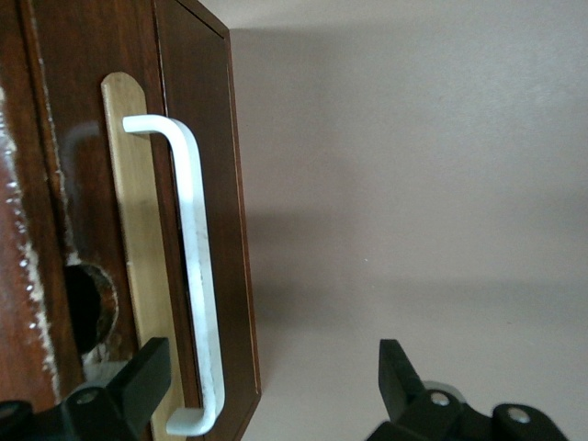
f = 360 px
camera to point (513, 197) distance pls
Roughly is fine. Roughly 0.28 meters from the viewpoint.
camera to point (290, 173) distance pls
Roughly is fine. Roughly 0.31 meters from the viewpoint.
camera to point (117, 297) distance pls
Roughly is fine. Roughly 0.16 meters from the viewpoint.
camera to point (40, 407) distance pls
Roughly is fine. Roughly 0.13 meters from the viewpoint.
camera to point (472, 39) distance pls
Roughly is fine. Roughly 0.26 meters from the viewpoint.
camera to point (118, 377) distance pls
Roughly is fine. Roughly 0.12 meters from the viewpoint.
